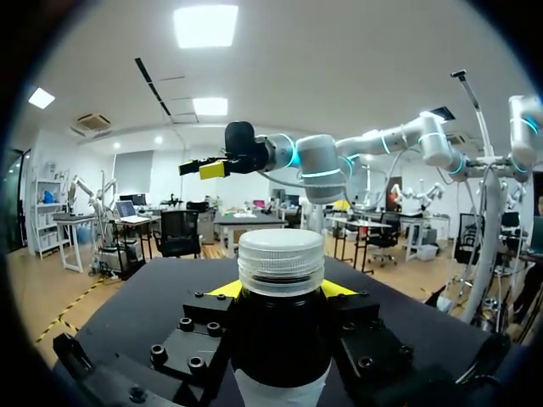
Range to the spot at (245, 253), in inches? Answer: Somewhere near 3.5 in.
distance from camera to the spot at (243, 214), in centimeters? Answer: Depth: 200.3 cm.
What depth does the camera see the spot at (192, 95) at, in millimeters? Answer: Maybe 1855 mm.
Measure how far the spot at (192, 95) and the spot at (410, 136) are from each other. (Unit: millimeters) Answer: My estimate is 2486 mm.
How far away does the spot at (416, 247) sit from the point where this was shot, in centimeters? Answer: Close to 311.3 cm.
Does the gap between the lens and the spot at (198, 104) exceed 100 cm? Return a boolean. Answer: True
